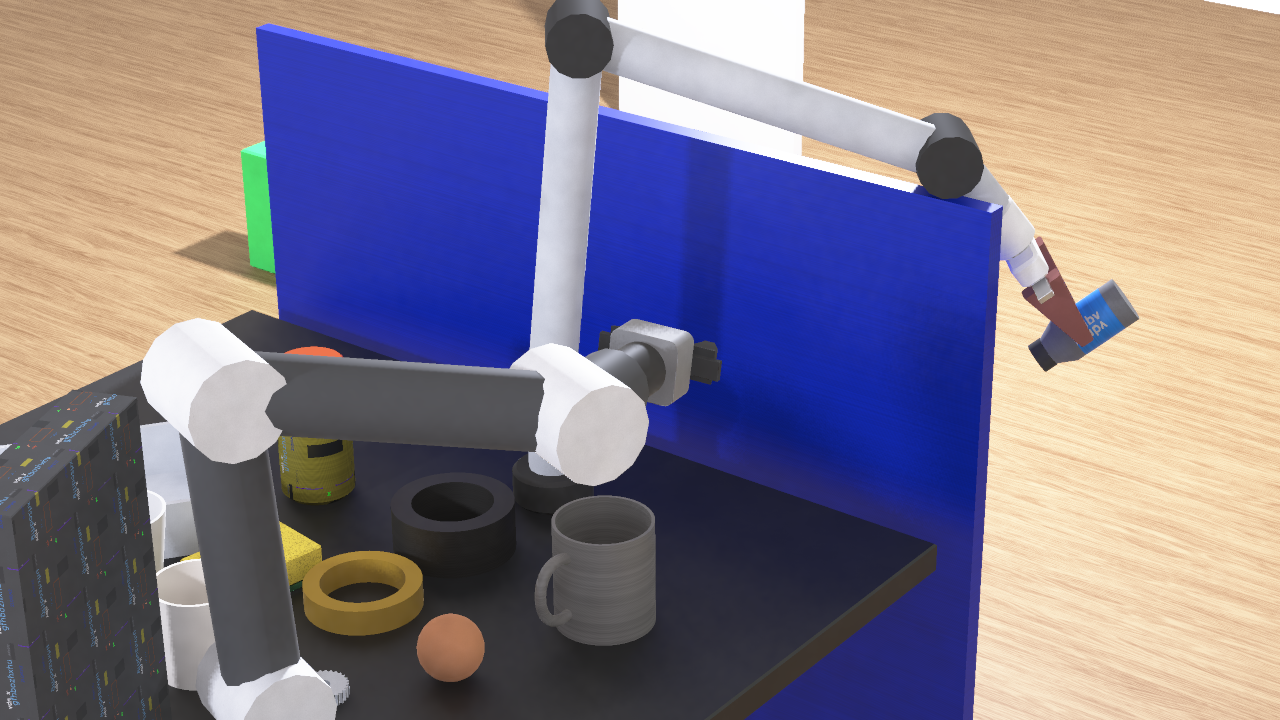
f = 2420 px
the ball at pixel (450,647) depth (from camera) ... 6.6 feet
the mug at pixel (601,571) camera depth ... 6.7 feet
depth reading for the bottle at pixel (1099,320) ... 7.4 feet
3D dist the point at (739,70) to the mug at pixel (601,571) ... 1.5 feet
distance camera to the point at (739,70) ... 7.0 feet
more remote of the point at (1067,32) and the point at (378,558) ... the point at (1067,32)
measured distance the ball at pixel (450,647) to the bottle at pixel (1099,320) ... 2.3 feet
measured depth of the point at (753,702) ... 6.7 feet
